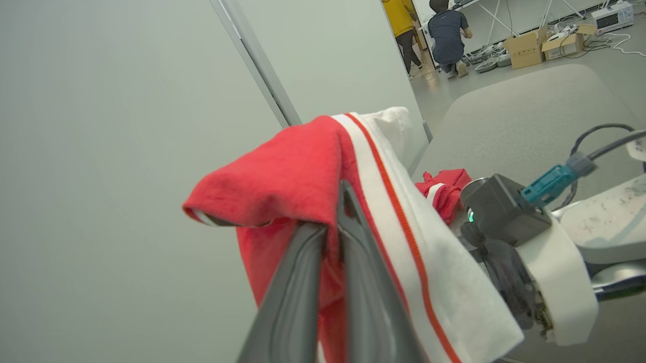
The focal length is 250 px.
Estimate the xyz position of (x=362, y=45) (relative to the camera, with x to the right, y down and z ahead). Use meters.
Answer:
(0.180, -0.616, 1.103)

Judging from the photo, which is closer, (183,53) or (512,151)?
(183,53)

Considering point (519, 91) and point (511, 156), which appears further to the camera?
point (519, 91)

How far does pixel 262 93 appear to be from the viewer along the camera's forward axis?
0.68 meters

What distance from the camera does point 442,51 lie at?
10.684 feet

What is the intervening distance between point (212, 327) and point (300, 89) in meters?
0.69

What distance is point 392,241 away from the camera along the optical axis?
108mm

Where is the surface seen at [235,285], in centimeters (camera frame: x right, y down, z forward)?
(-20.0, 24.1, 57.9)

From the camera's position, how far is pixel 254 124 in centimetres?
65.7

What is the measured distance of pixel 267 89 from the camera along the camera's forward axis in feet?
2.29

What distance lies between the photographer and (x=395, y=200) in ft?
0.38

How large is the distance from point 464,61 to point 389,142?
3.95 m

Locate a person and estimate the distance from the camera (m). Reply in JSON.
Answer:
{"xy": [446, 28], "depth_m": 3.106}

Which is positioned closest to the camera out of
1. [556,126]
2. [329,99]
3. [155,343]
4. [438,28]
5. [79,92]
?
[79,92]

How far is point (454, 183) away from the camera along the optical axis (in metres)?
0.55

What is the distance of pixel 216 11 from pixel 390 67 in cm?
94.0

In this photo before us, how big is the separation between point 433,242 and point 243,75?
660mm

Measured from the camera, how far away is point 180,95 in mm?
515
